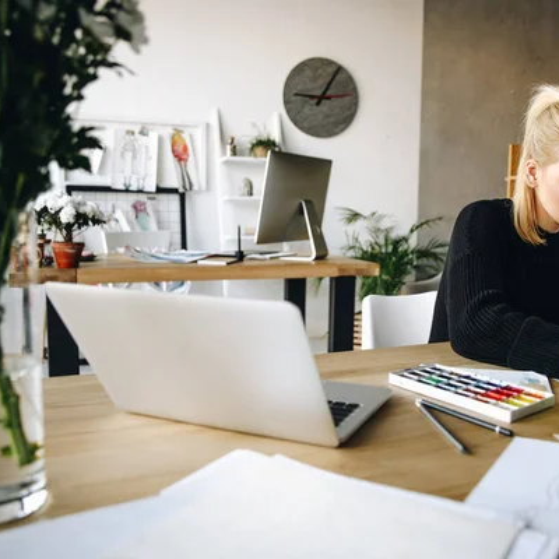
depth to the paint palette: 46.4 in
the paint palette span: 9.4 in
